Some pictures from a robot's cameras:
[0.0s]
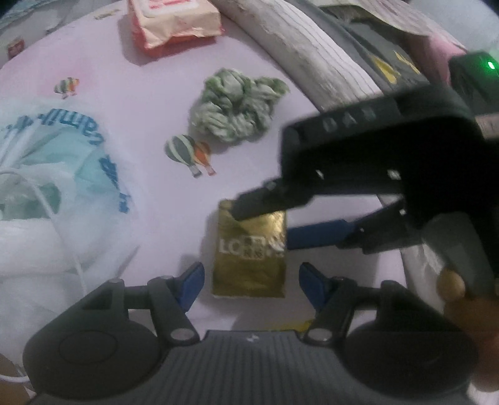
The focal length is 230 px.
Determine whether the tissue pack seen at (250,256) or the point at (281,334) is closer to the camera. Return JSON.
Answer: {"estimate": "point at (281,334)"}
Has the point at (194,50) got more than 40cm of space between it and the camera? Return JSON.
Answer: {"estimate": false}
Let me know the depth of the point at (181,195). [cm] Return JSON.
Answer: {"estimate_cm": 19.4}
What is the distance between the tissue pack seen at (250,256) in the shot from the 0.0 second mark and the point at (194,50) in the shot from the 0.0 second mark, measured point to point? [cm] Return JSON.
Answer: {"estimate_cm": 27.5}
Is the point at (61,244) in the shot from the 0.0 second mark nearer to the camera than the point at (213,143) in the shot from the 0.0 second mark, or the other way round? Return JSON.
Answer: {"estimate": "point at (61,244) in the shot from the 0.0 second mark"}
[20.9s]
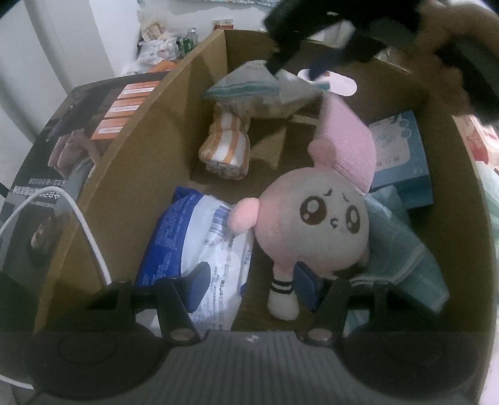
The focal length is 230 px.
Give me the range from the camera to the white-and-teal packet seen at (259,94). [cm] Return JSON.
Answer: {"estimate_cm": 20.7}
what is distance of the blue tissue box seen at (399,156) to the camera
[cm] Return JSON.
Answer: {"estimate_cm": 21.8}
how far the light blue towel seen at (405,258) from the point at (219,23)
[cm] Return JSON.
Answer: {"estimate_cm": 177.2}
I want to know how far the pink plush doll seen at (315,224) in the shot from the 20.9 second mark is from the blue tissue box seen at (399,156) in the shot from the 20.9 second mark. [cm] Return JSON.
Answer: {"estimate_cm": 15.2}
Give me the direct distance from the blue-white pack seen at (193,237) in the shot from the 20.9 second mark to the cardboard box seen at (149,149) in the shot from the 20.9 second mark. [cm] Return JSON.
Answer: {"estimate_cm": 7.4}
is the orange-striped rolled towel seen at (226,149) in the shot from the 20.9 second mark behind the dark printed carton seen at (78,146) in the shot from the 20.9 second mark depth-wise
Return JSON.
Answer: {"estimate": false}
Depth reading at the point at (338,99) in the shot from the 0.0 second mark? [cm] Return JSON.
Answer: {"estimate_cm": 22.4}
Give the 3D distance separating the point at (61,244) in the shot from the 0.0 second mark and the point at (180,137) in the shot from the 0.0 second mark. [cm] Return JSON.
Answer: {"estimate_cm": 14.7}
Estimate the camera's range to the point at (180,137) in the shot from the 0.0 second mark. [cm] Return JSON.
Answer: {"estimate_cm": 21.0}
